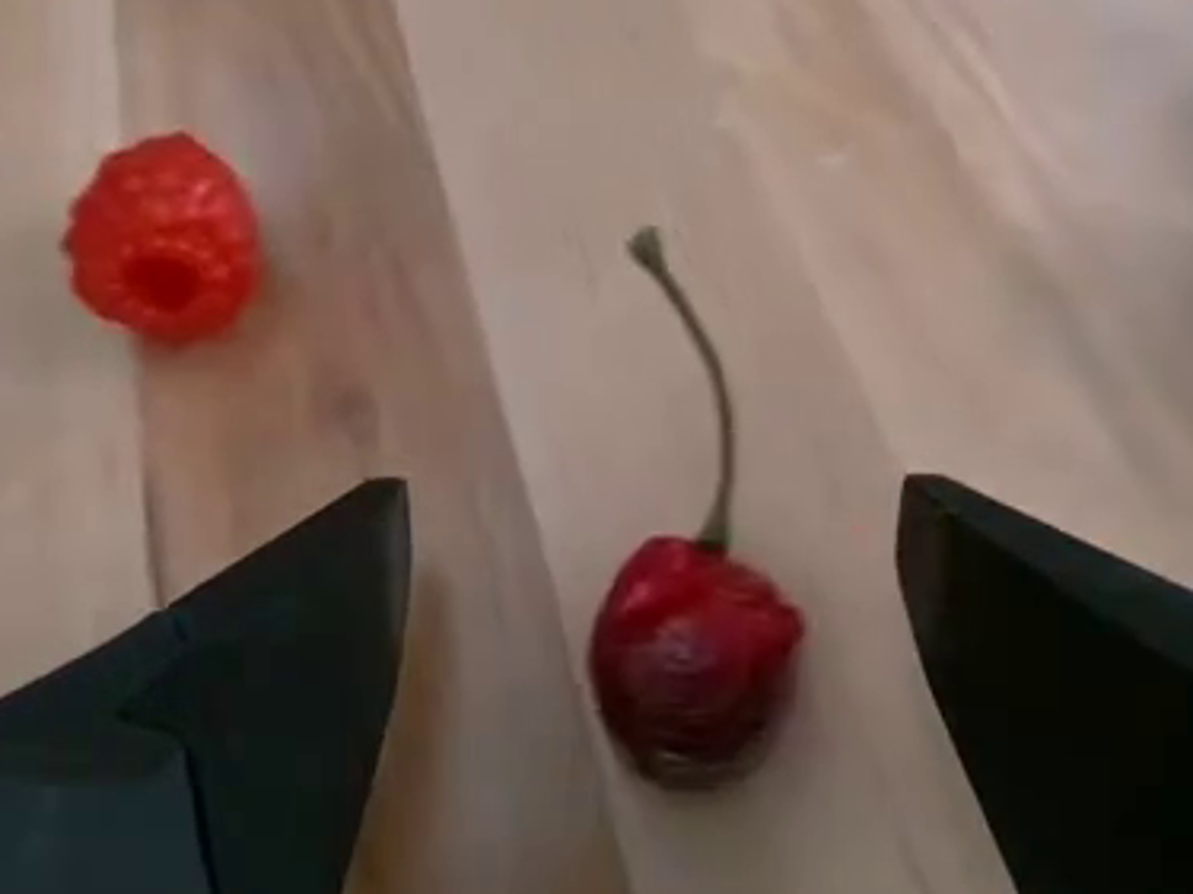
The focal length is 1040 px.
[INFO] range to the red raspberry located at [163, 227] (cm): 12.2
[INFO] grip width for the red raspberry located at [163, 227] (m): 0.023
